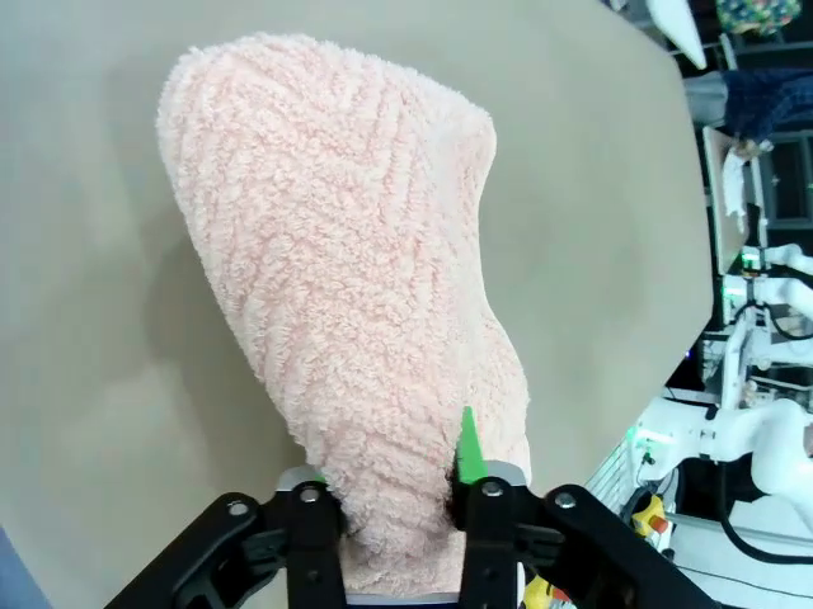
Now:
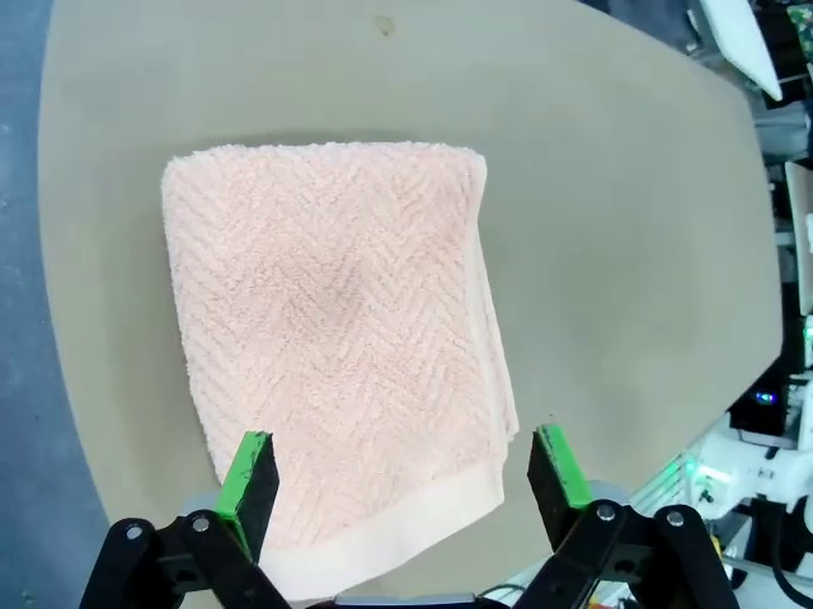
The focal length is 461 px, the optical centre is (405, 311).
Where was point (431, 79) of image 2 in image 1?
[388, 29]
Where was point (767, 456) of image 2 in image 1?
[707, 416]
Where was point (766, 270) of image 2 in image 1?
[698, 235]
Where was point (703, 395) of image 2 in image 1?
[651, 364]
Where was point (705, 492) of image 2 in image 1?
[647, 455]
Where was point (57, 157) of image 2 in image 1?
out of view
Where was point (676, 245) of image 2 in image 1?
[625, 214]
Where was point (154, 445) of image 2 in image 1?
[86, 517]
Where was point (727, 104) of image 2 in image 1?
[661, 71]
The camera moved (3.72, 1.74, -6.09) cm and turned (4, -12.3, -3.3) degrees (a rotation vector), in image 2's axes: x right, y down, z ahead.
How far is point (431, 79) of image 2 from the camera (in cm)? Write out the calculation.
Same point in image 1: (388, 29)
Lens distortion: too large to triangulate
Depth by eye ≈ 33.9 cm
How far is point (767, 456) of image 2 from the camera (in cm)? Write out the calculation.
Same point in image 1: (707, 416)
Lens distortion: too large to triangulate
Depth by eye ≈ 69.3 cm
